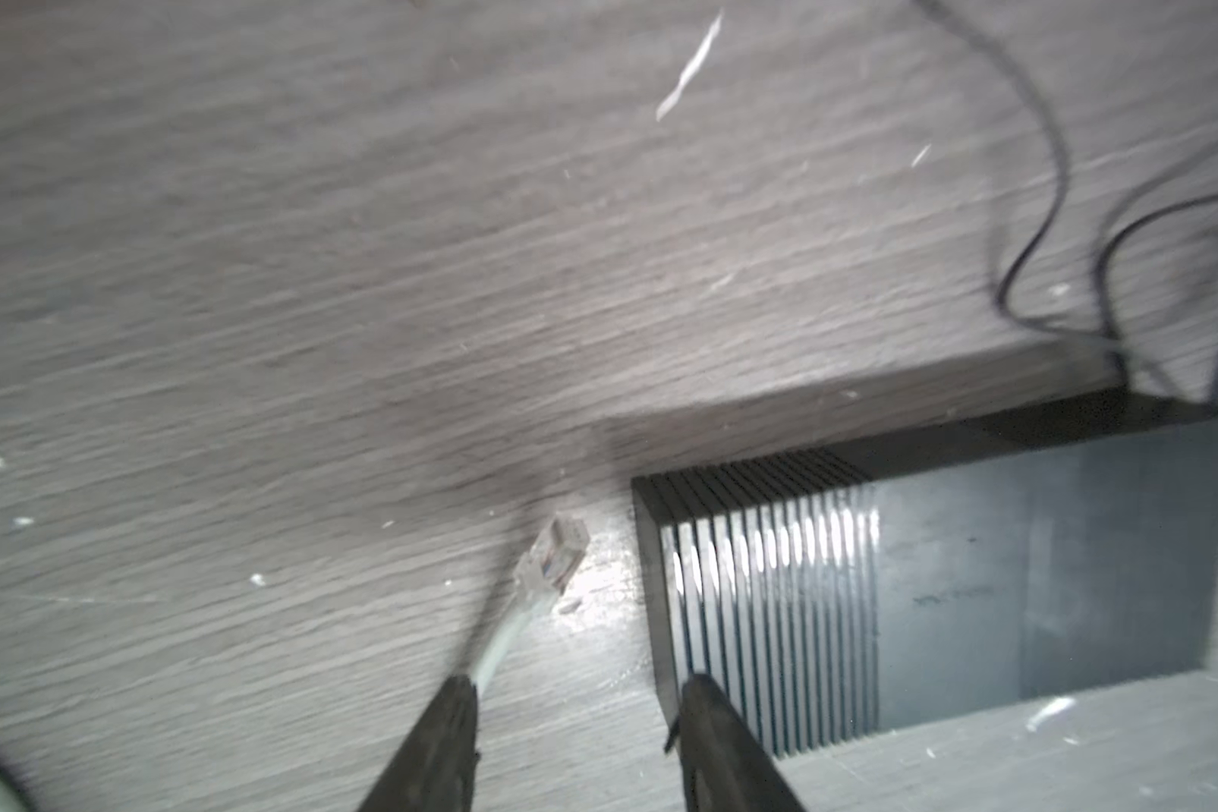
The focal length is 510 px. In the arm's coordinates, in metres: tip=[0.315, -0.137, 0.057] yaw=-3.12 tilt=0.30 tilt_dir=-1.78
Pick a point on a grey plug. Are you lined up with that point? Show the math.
Grey plug: at (558, 552)
Going straight down, the gripper lands at: (558, 602)
Error right in the picture ≈ -0.001 m
Error up in the picture ≈ 0.013 m
Picture right, in the arm's axes = (cos(yaw), sin(yaw)) = (cos(-3.12), sin(-3.12)) = (-1.000, -0.022)
Picture up, in the arm's axes = (-sin(yaw), cos(yaw)) = (0.022, -1.000)
Move = error right × picture right + error up × picture up = -0.001 × (-1.000, -0.022) + 0.013 × (0.022, -1.000) = (0.001, -0.013) m
Target = tip + move = (0.315, -0.137) + (0.001, -0.013) = (0.316, -0.150) m
Length of the move = √(0.001² + (-0.013)²) = 0.013 m
Lined up (within 0.02 m)? 0.013 < 0.02, so yes
